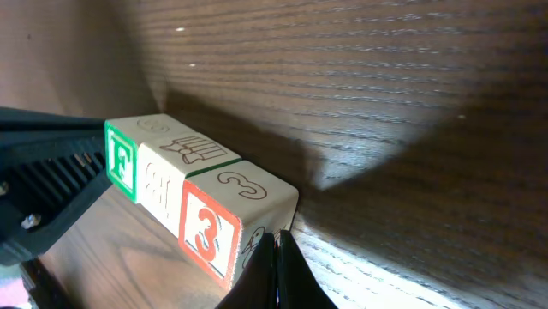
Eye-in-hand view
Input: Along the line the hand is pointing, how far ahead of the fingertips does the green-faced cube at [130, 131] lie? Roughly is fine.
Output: 0.04 meters.
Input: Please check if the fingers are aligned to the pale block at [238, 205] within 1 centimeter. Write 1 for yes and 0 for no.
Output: 0
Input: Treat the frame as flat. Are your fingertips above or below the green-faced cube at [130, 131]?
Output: Below.
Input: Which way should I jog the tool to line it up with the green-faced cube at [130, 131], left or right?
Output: Left.
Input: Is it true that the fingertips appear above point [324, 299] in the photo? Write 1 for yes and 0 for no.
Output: 1.
